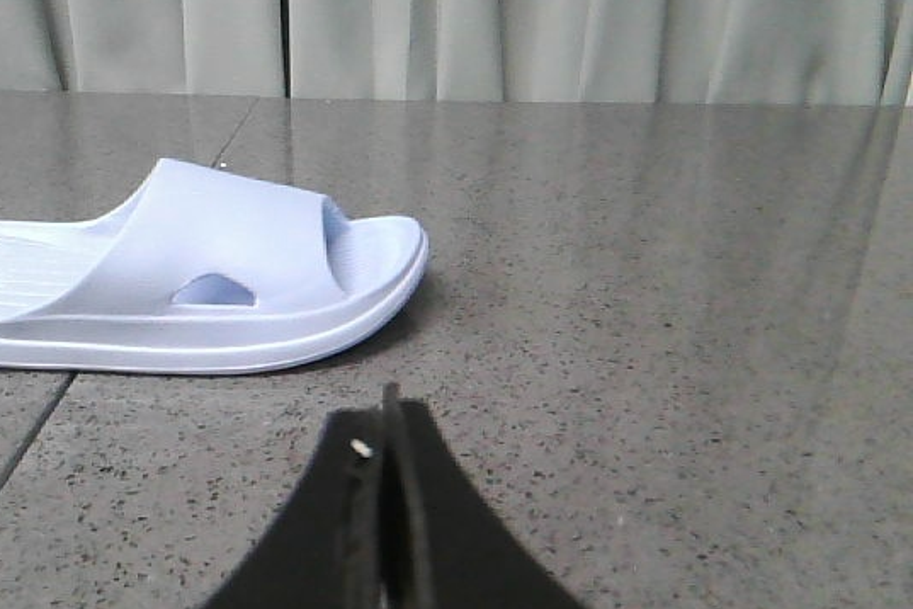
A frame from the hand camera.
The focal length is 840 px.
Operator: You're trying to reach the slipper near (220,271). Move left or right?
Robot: I'd say left.
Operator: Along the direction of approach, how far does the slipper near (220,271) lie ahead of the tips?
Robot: Roughly 192 mm.
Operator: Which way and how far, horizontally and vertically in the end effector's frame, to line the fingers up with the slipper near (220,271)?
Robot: It's 58 mm to the left and 50 mm down.
